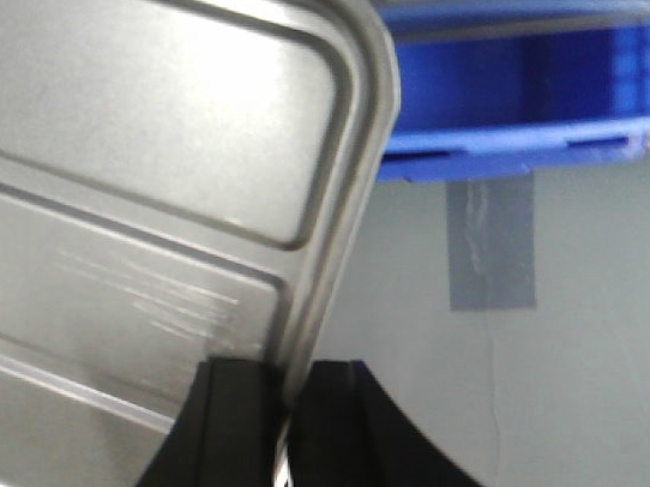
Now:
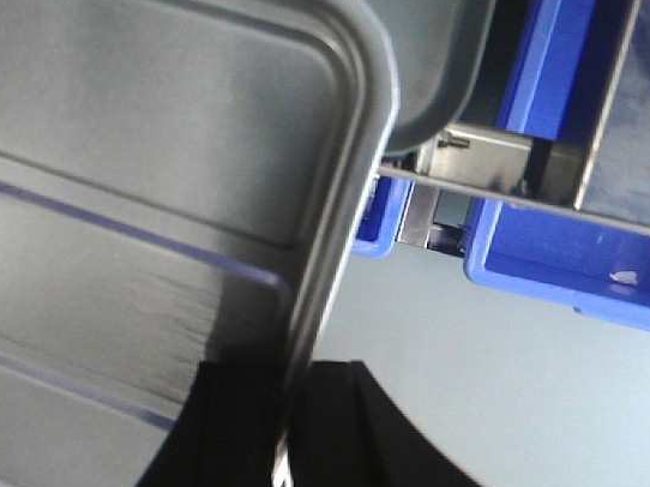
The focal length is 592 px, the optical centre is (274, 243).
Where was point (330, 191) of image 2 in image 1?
[328, 186]
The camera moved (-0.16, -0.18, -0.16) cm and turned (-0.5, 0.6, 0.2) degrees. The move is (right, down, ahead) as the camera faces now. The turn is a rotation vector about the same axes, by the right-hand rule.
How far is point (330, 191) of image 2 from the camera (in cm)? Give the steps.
In image 1: (328, 186)
Lens distortion: small
Corrected for the turn = (328, 186) rotated by (0.5, -0.6, -0.2) degrees = (322, 181)
Parallax in y = 181 − 191 = -10 px
Pixels from centre = 181 − 243 = -62 px
Depth = (focal length × move down − pixels from centre × move ahead) / parallax = (592 × (-0.18) − (-62) × (-0.16)) / (-10) = (-106.56 − 9.92) / (-10) = -116.48 / (-10) = 11.6 cm
